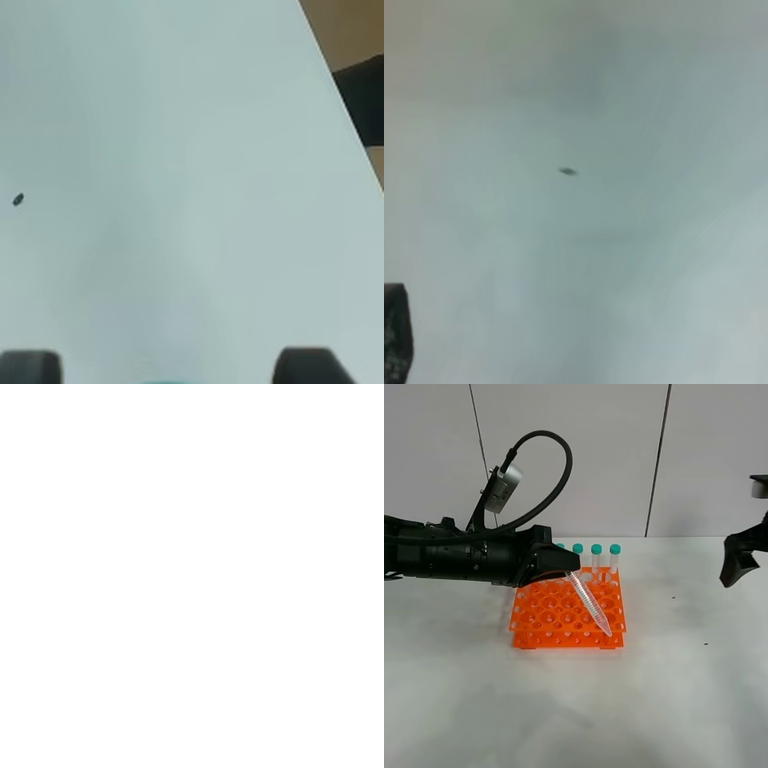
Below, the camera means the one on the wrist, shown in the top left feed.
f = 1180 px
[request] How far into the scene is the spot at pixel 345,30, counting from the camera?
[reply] Close to 257.6 centimeters.
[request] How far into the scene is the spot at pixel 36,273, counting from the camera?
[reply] Close to 43.0 centimeters.
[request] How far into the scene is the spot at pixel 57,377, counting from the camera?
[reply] Close to 11.2 centimeters.
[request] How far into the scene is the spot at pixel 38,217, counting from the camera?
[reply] Close to 44.1 centimeters.
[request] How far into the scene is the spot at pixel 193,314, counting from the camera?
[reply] Close to 50.2 centimeters.
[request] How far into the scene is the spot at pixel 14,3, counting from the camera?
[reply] Close to 46.9 centimeters.
